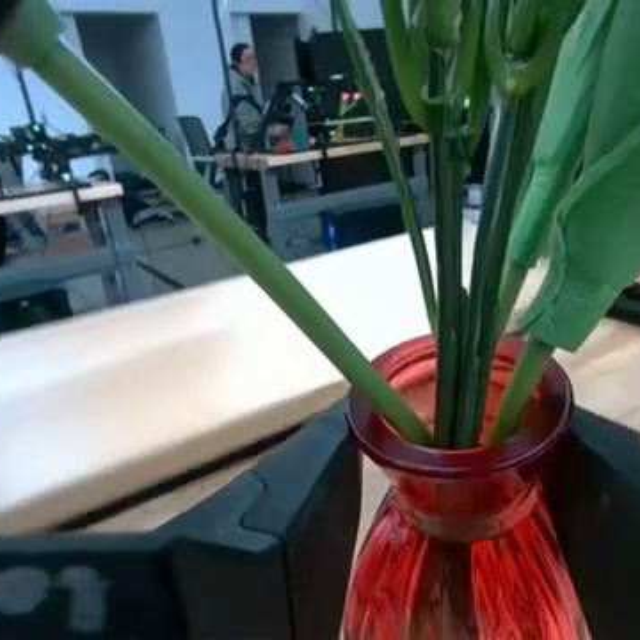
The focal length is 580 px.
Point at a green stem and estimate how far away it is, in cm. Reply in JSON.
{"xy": [63, 70], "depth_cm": 5.9}
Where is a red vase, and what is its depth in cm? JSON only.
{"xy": [461, 576], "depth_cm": 9.9}
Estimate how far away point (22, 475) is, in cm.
19.9
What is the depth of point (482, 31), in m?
0.069
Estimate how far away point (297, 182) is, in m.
3.586
